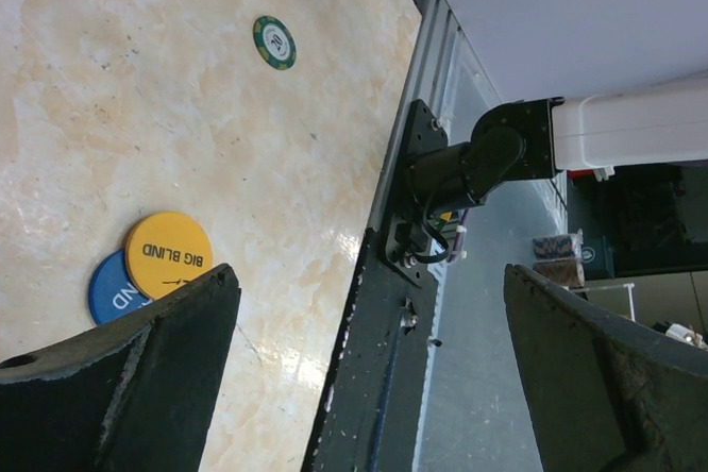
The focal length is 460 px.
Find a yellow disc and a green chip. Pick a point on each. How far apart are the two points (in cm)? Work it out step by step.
Yellow disc: pixel (166, 248), depth ~ 23.7 cm
Green chip: pixel (273, 38), depth ~ 33.8 cm
Gap in the image plane ~ 15.2 cm
Depth gap = 33.8 - 23.7 = 10.1 cm
Straight-line distance = sqrt(gap in the image plane**2 + depth gap**2) = sqrt(15.2**2 + 10.1**2) = 18.2 cm
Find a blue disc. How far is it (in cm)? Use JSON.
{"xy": [116, 297], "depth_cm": 21.6}
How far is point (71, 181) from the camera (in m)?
0.212
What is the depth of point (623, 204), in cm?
468.7
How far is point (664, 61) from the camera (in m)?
0.638
